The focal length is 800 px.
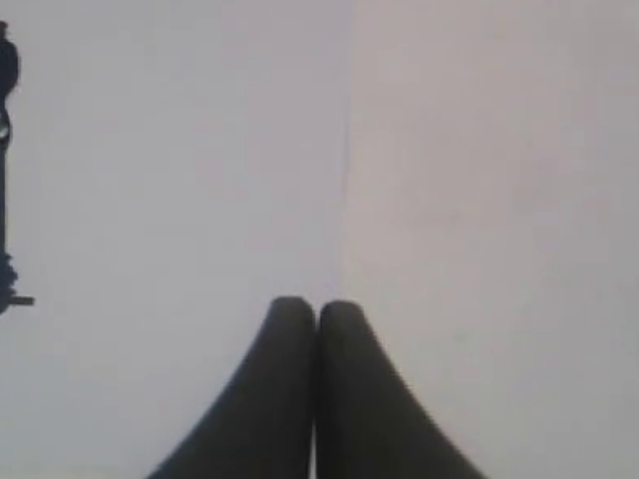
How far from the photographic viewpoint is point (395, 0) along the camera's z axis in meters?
0.242

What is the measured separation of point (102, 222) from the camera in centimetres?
25.0

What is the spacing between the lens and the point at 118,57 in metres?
0.245

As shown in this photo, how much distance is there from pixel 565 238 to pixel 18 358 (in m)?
0.175

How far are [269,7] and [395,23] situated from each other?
3.9 centimetres

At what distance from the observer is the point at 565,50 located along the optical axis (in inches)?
9.57

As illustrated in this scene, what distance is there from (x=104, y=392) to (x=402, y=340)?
0.095 meters

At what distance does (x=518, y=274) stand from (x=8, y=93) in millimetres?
167

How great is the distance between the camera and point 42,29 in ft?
0.801

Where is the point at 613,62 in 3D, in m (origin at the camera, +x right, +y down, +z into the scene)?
(0.091, -0.055, 0.243)

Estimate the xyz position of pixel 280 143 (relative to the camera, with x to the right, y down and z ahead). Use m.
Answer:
(-0.012, -0.030, 0.247)

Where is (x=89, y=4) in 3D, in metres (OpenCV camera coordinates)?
(-0.071, -0.073, 0.243)

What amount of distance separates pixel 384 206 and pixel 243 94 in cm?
5.6

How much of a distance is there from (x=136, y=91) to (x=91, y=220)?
0.141 ft

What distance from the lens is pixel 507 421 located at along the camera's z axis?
254mm

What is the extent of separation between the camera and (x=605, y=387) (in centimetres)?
25.2

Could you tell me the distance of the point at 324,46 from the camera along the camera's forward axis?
244 millimetres

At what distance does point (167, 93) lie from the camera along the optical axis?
246 millimetres
